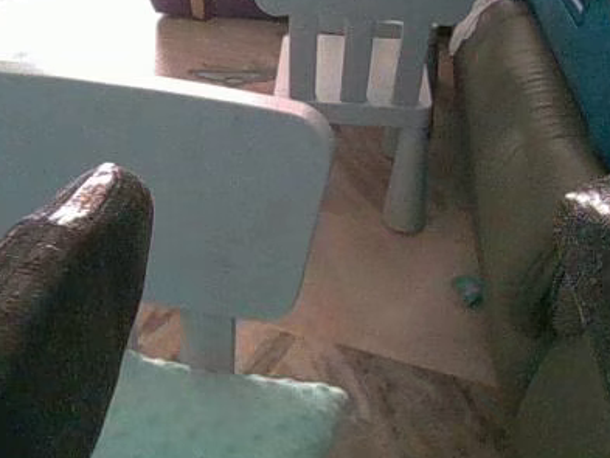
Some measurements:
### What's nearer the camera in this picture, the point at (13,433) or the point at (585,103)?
the point at (13,433)

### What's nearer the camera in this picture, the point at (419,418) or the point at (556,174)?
the point at (556,174)

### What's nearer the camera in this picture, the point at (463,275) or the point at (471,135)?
the point at (471,135)

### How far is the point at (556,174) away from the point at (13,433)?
29.0 inches

